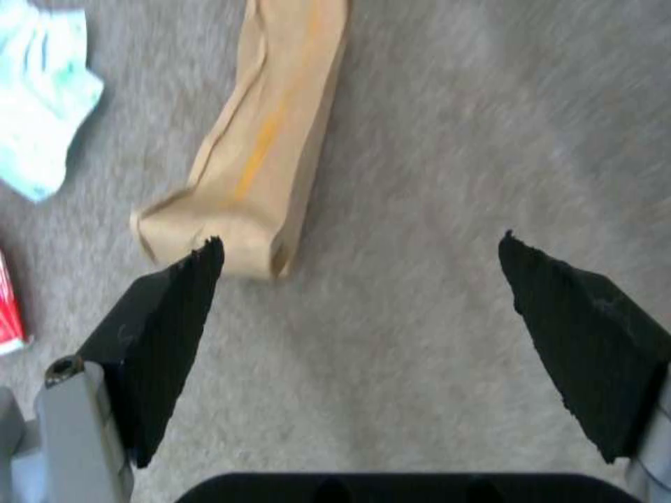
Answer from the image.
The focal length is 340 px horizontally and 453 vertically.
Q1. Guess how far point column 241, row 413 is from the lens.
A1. 23.9 centimetres

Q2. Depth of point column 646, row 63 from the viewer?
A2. 21.6 centimetres

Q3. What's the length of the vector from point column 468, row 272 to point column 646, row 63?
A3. 15.0 centimetres

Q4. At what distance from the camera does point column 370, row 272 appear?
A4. 23.3 centimetres

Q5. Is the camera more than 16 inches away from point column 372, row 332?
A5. no

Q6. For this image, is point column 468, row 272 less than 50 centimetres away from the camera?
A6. yes

